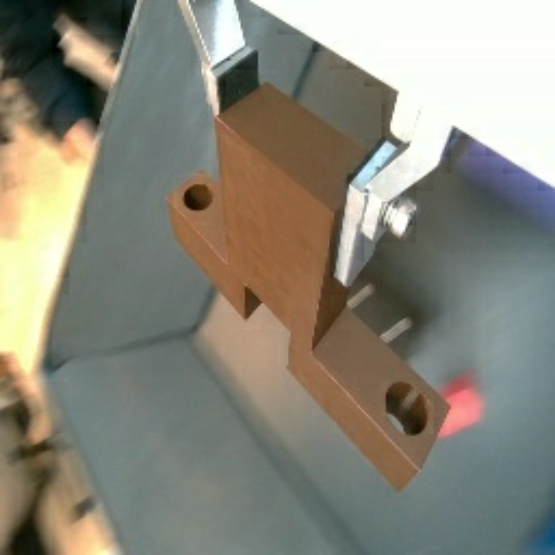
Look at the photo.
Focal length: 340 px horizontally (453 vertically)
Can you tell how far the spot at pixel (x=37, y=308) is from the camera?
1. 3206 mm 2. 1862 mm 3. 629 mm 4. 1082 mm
4
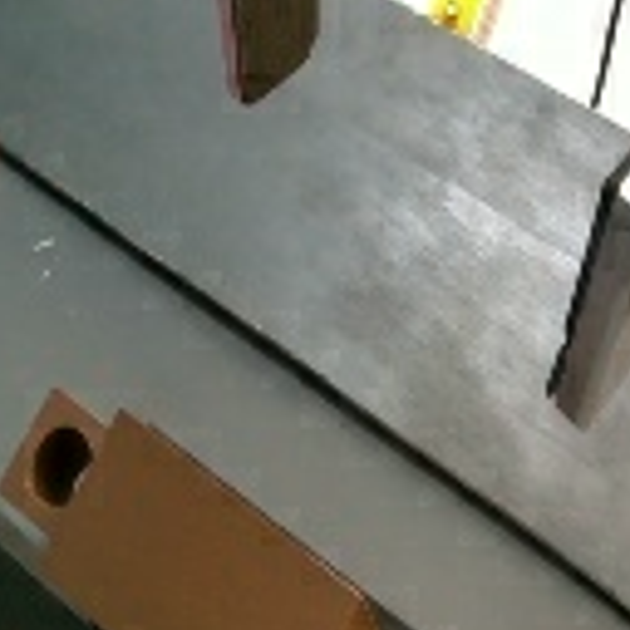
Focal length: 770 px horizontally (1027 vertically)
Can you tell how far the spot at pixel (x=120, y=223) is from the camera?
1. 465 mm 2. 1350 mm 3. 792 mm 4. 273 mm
1
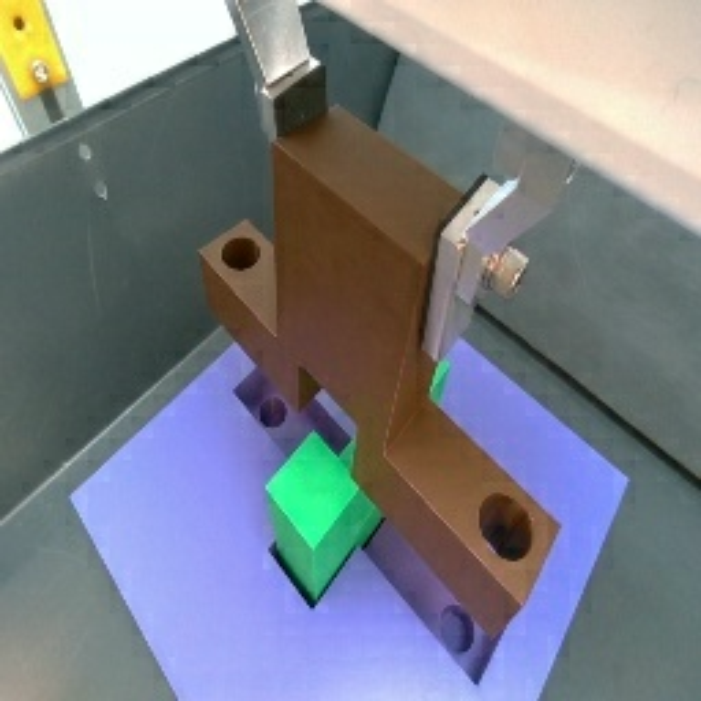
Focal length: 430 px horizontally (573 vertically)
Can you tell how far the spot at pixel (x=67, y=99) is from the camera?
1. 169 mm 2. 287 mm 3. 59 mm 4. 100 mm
2
